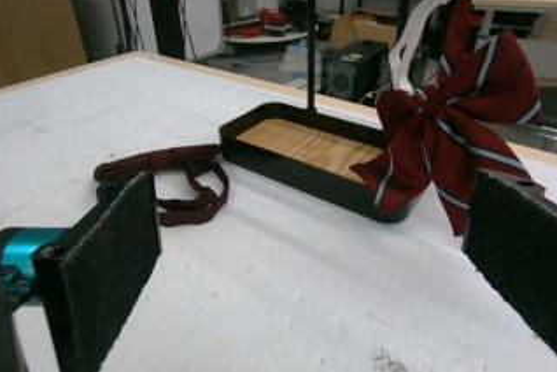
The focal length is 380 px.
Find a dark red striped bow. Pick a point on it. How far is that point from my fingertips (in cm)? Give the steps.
Where the fingertips would meet: at (300, 204), depth ≈ 11.2 cm
Dark red striped bow: at (442, 144), depth ≈ 25.6 cm
Ahead = object depth - fingertip depth = 25.6 - 11.2 = 14.4 cm
Right of the fingertips ≈ 10.7 cm
Down from the fingertips ≈ -2.9 cm
Straight-line distance = √(ahead² + right² + down²) = √(14.4² + 10.7² + (-2.9)²) = 18.2 cm
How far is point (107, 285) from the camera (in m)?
0.074
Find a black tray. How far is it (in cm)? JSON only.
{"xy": [321, 183], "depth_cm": 32.1}
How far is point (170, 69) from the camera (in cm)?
64.8
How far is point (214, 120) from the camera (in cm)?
46.6
